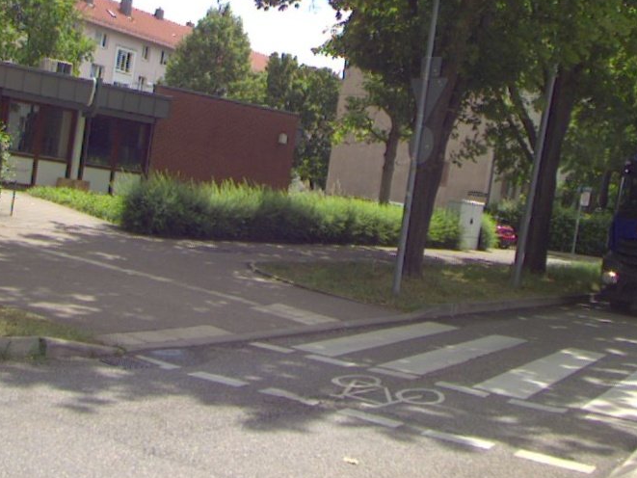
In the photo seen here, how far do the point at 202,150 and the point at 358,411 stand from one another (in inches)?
902

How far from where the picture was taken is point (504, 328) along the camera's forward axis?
14622 millimetres

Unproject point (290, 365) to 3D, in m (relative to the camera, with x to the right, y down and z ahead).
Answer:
(-0.29, 1.18, 9.23)

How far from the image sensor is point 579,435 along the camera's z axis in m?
7.93

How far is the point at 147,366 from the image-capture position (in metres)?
8.18

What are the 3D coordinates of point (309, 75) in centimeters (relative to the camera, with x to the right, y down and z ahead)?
(-88, -1266, 7684)

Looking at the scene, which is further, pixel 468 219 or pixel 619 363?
pixel 468 219

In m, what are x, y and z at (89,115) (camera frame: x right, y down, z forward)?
(-6.63, -3.43, 26.81)

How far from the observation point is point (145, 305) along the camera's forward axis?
36.5ft

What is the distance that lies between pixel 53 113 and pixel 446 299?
15987mm

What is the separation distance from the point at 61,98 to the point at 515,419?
20299 mm

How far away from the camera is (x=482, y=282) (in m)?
20.6

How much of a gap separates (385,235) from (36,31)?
32.0m

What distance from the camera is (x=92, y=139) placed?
32715 millimetres

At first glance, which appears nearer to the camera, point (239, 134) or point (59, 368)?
point (59, 368)

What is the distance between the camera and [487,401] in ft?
29.1

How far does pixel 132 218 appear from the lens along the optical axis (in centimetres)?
1966

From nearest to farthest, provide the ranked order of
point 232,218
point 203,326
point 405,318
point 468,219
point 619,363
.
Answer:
1. point 203,326
2. point 619,363
3. point 405,318
4. point 232,218
5. point 468,219

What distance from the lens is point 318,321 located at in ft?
40.1

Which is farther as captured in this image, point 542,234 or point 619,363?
point 542,234

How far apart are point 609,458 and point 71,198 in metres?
18.4

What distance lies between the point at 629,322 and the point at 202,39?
5038 cm

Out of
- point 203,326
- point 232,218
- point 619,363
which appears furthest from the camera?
point 232,218
